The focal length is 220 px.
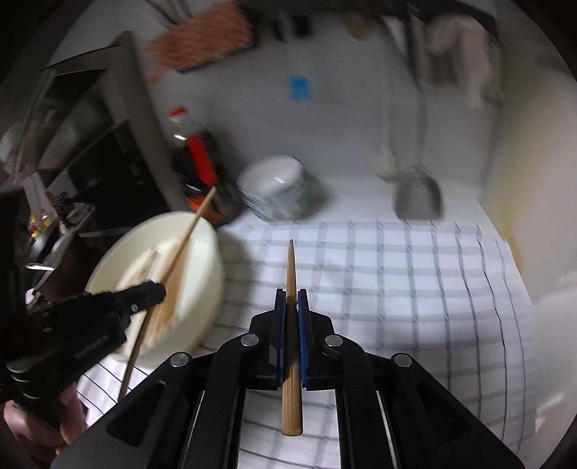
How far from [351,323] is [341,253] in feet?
0.38

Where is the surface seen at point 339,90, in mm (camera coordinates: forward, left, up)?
(308, -86, 269)

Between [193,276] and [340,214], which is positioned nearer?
[193,276]

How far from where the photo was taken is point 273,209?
376 millimetres

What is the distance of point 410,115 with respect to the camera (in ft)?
0.99

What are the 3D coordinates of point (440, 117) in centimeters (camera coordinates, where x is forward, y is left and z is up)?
(28.6, -27.8, 23.7)

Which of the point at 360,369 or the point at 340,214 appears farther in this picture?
the point at 340,214

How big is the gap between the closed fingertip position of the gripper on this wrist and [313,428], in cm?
16.7

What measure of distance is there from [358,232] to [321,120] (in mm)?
215

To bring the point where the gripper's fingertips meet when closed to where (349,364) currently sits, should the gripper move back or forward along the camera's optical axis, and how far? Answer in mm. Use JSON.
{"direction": "back", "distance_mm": 65}

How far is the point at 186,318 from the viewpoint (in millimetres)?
231

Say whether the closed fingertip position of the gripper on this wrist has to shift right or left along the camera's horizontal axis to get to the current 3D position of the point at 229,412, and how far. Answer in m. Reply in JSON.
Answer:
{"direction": "left", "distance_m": 0.017}

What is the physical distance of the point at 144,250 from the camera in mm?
407

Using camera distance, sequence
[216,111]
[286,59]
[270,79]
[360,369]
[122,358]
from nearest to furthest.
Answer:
[360,369] < [122,358] < [286,59] < [270,79] < [216,111]

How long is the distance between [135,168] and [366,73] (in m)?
0.51

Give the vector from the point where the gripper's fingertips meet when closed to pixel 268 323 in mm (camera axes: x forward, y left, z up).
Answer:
(-35, 10, 3)

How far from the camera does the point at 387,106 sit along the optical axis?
0.999ft

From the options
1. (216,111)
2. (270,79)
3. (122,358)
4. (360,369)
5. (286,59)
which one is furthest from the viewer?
(216,111)

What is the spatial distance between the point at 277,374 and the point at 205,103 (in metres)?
0.48

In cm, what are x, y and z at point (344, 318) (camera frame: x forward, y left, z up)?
(26.9, -7.0, -9.3)

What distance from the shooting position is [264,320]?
95 mm

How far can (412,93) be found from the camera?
270 mm

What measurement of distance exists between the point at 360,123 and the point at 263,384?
1.353 feet

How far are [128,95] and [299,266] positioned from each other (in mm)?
501

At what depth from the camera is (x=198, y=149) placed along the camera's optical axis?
0.34 meters

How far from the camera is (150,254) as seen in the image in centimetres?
40.0

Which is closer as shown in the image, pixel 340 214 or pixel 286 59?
pixel 286 59
